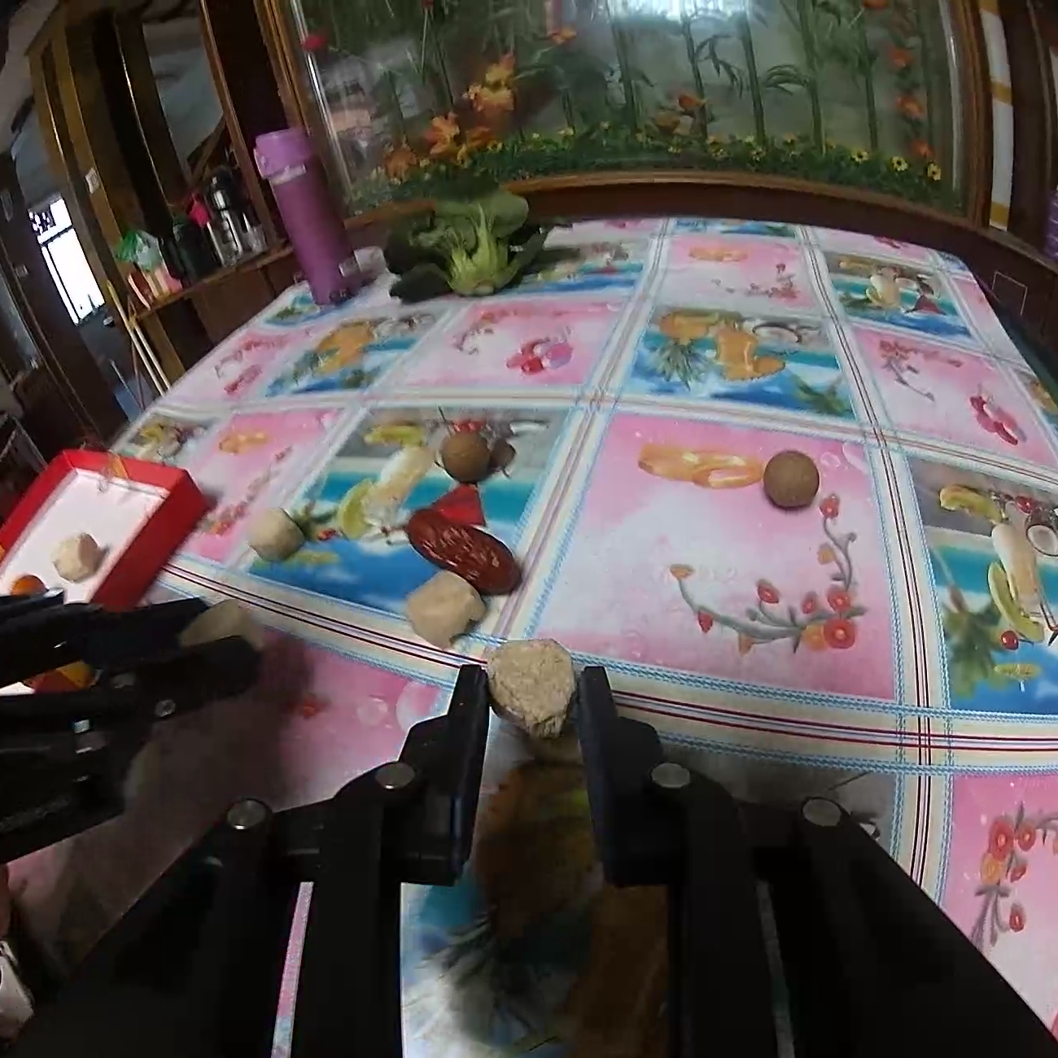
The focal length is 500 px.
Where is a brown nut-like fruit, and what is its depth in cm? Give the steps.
Position in the image: (477, 556)
Endpoints: (451, 571), (477, 529)
Size in pixels = sqrt((477 - 451)^2 + (571 - 529)^2) = 49 px
Real size ≈ 1.7 cm
Distance = focal length * real size / size in pixels = 500 * 1.7 / 49 = 17.3 cm
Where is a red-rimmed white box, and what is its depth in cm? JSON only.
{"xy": [137, 509], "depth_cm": 25.8}
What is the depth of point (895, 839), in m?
0.091
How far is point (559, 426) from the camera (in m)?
0.227
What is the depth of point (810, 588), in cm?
14.9
